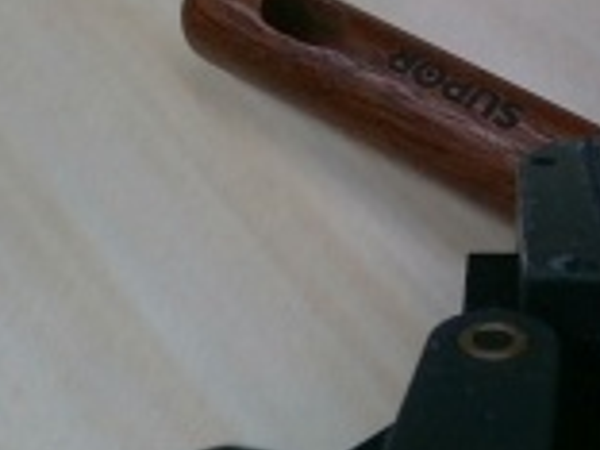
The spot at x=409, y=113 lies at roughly 104 mm from the camera.
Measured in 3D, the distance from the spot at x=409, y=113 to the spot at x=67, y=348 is 66 mm.
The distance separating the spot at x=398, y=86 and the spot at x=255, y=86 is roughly 37 mm.
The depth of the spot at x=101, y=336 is 137 mm.
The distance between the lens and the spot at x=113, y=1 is 159 mm.
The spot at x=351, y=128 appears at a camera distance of 129 mm.
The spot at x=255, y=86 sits 138 mm from the camera.
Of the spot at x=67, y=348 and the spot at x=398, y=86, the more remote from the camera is the spot at x=67, y=348.
